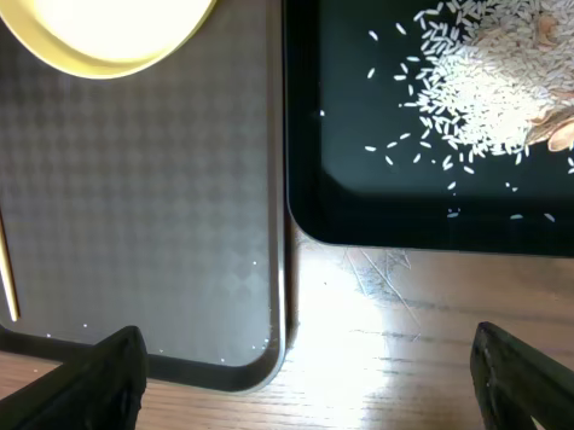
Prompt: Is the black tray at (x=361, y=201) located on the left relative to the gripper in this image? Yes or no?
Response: No

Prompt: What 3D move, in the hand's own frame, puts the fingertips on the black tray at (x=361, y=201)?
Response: 37 mm to the right, 22 mm down, 154 mm forward

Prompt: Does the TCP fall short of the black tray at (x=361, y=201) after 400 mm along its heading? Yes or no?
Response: No

